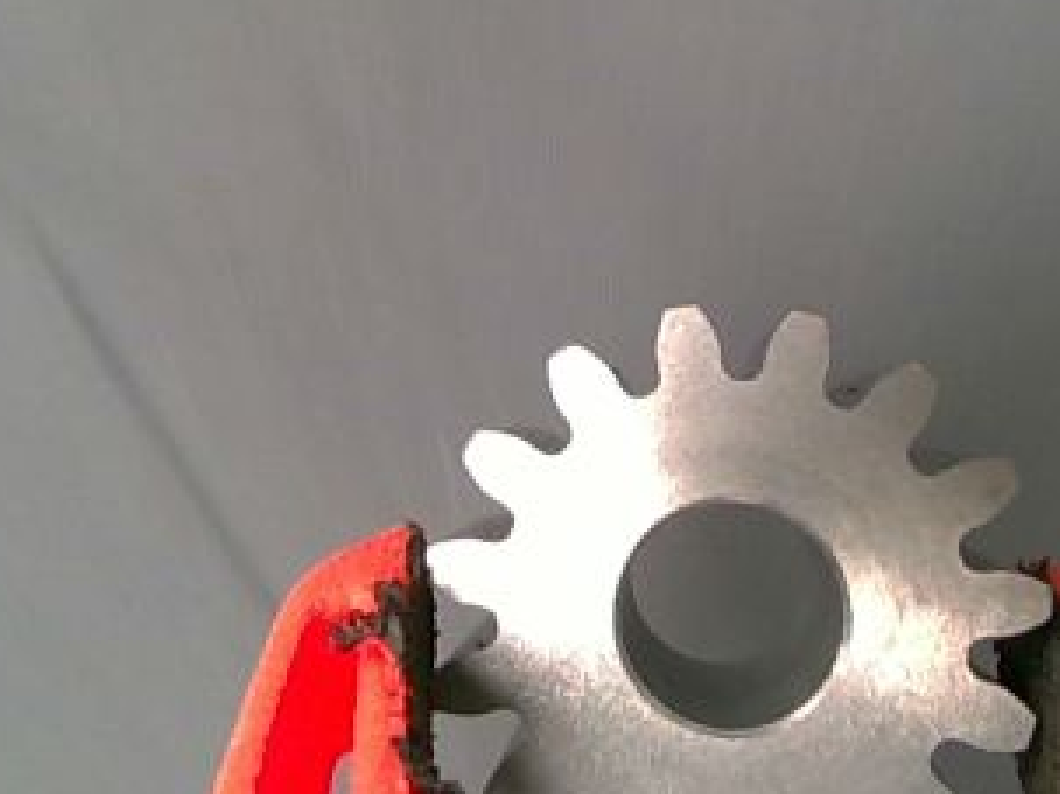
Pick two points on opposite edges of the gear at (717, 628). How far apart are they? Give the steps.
Actual size ≈ 3.3 cm
Opposite edges: (462, 706), (961, 555)
Size in pixels = √((961 - 462)² + (706 - 555)²) = 521 px
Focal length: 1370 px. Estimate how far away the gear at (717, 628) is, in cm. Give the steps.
Distance = focal length × actual size / size in pixels = 1370 × 3.3 / 521 = 8.7 cm
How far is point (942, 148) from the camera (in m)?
0.169
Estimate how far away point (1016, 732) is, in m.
0.084
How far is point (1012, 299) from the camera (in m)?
0.166
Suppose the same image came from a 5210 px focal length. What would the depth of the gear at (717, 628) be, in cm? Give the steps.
Distance = focal length × actual size / size in pixels = 5210 × 3.3 / 521 = 33.0 cm
